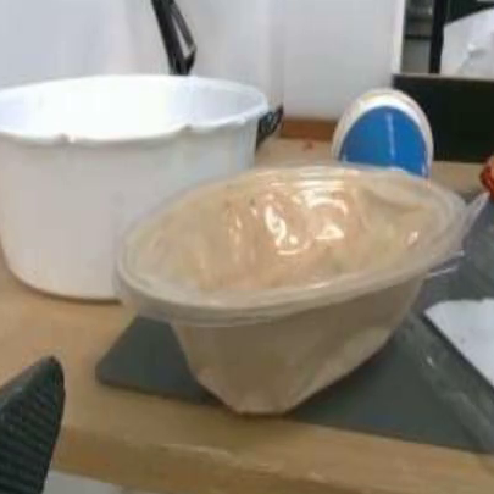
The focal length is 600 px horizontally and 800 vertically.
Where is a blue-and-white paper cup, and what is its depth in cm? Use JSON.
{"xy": [384, 131], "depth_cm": 48.1}
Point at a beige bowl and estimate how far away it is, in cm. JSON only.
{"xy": [282, 299], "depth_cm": 23.7}
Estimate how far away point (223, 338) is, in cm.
26.6
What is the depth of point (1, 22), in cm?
94.5
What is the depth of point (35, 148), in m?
0.361
